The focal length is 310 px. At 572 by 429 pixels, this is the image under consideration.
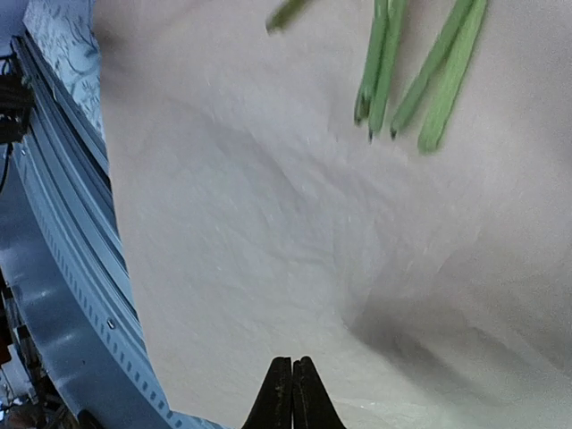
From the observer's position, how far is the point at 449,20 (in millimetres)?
83

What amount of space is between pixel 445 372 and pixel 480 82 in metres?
0.115

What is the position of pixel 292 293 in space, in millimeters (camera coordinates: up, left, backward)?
(-36, -2, -132)

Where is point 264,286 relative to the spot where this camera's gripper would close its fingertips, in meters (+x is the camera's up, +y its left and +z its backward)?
(0.018, 0.012, -0.046)

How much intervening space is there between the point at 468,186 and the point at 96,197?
24.1 cm

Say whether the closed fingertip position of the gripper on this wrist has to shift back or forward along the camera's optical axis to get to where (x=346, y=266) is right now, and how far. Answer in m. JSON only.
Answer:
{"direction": "forward", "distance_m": 0.026}

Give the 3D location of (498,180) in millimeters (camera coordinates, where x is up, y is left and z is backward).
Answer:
(12, -74, -89)

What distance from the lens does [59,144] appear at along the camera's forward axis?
0.777ft

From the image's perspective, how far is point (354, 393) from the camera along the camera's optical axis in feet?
0.411

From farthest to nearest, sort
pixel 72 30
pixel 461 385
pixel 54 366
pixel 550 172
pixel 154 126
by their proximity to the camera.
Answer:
pixel 54 366 → pixel 72 30 → pixel 154 126 → pixel 461 385 → pixel 550 172

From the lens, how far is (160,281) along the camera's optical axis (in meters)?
0.174

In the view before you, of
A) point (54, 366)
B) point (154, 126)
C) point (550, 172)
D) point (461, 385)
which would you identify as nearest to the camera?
point (550, 172)

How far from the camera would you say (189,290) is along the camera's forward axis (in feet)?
0.533

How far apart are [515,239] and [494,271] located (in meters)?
0.014

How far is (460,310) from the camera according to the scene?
100 millimetres

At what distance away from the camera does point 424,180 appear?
0.332 feet

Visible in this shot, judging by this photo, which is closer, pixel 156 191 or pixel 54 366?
pixel 156 191

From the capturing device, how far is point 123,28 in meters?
0.168

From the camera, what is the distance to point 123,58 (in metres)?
0.170

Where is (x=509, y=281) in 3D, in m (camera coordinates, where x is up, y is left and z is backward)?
(-0.025, -0.082, -0.090)

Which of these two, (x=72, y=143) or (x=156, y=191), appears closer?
(x=156, y=191)

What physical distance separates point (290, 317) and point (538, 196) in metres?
0.116

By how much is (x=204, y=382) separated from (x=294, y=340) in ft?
0.277

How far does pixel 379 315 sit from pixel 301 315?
0.035 metres

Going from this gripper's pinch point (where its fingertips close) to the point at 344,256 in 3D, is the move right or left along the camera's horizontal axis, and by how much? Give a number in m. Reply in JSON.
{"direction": "right", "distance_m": 0.021}

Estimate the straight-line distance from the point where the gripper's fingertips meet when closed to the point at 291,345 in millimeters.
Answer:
45

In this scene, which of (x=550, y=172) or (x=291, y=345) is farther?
(x=291, y=345)
